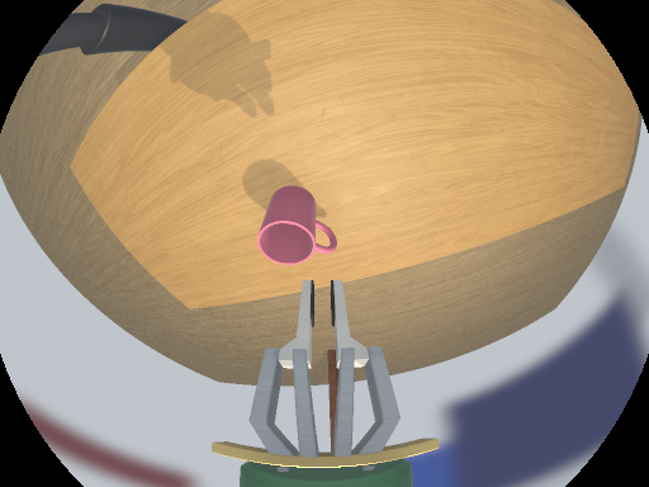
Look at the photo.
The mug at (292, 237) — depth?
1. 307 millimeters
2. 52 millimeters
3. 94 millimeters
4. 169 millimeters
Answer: 1. 307 millimeters
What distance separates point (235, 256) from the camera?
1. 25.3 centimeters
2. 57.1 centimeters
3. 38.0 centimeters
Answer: 3. 38.0 centimeters
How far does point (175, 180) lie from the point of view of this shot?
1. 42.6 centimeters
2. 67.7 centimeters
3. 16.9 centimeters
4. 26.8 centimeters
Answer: 4. 26.8 centimeters
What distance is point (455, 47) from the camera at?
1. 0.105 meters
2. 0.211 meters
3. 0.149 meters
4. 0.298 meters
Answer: 3. 0.149 meters
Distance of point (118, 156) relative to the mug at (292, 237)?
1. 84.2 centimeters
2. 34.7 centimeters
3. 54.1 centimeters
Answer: 2. 34.7 centimeters
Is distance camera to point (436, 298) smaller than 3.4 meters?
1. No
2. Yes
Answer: 2. Yes
